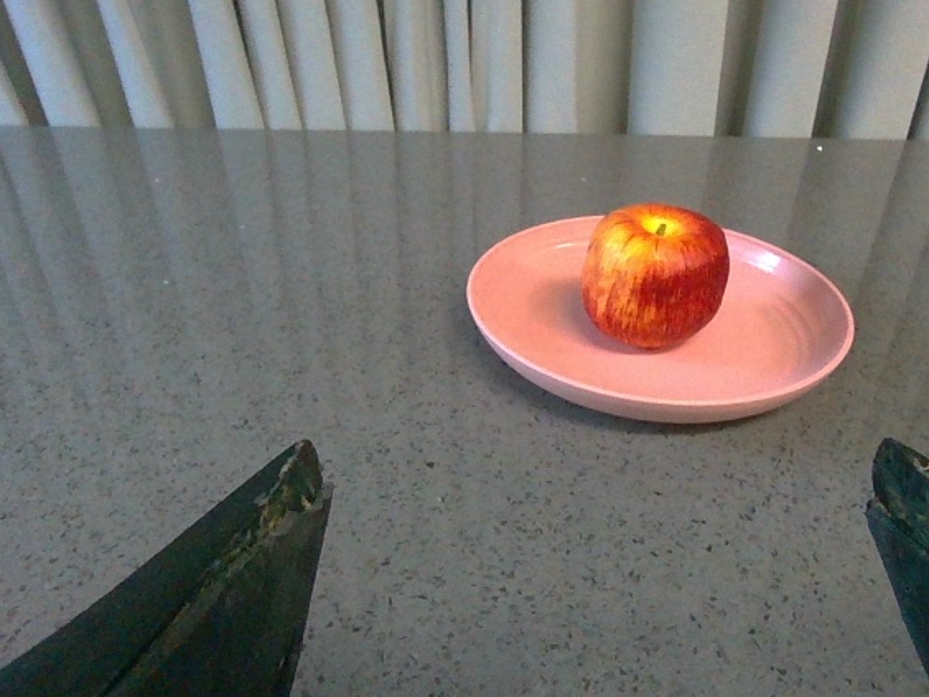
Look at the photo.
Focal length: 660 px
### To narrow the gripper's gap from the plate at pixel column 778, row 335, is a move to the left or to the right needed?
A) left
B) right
B) right

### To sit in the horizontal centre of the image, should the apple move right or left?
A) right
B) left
B) left

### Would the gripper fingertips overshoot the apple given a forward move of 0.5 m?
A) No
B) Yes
B) Yes

